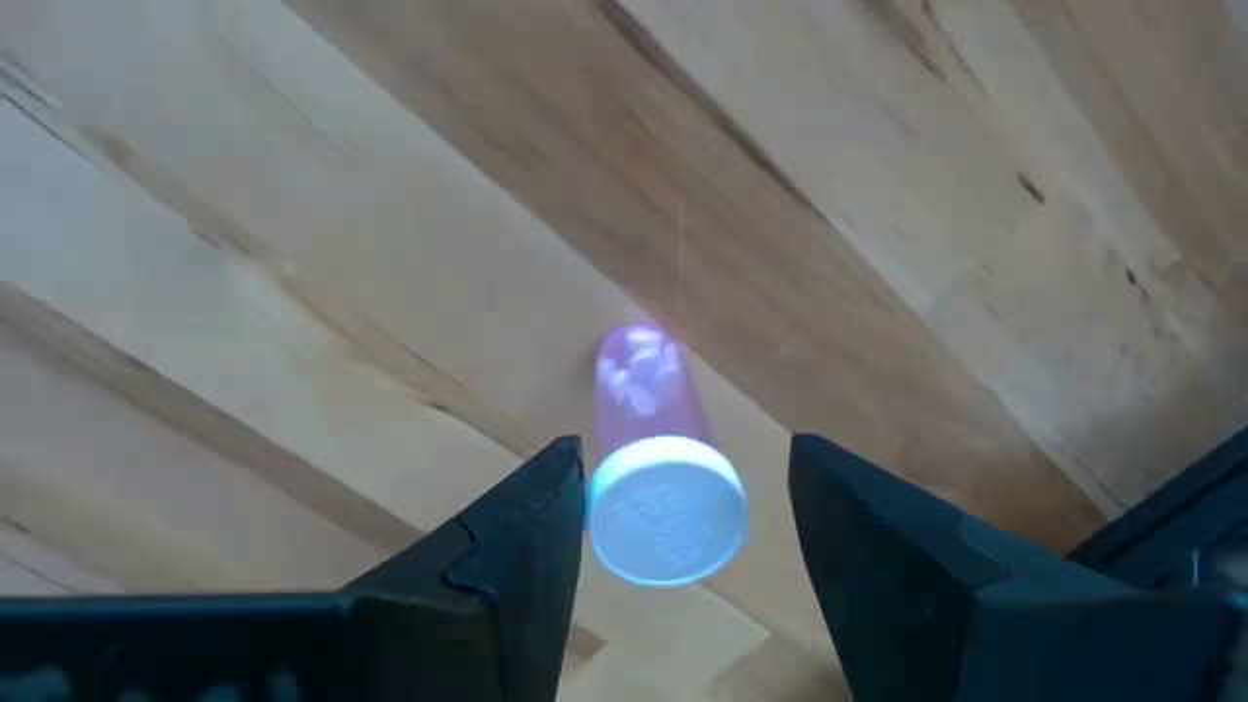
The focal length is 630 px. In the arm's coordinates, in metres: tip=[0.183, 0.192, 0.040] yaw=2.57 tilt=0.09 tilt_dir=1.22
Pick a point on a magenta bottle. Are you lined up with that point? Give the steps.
Magenta bottle: at (658, 465)
Going straight down, the gripper lands at: (697, 459)
Gap right in the picture ≈ -0.007 m
Gap up in the picture ≈ 0.006 m
Picture right, in the arm's axes = (cos(yaw), sin(yaw)) = (cos(2.57), sin(2.57)) = (-0.841, 0.541)
Picture up, in the arm's axes = (-sin(yaw), cos(yaw)) = (-0.541, -0.841)
Move = gap right × picture right + gap up × picture up = -0.007 × (-0.841, 0.541) + 0.006 × (-0.541, -0.841) = (0.003, -0.009) m
Target = tip + move = (0.183, 0.192) + (0.003, -0.009) = (0.186, 0.183) m
Distance to move = √(0.003² + (-0.009)²) = 0.009 m
Lined up (within 0.02 m)? 0.009 < 0.02, so yes
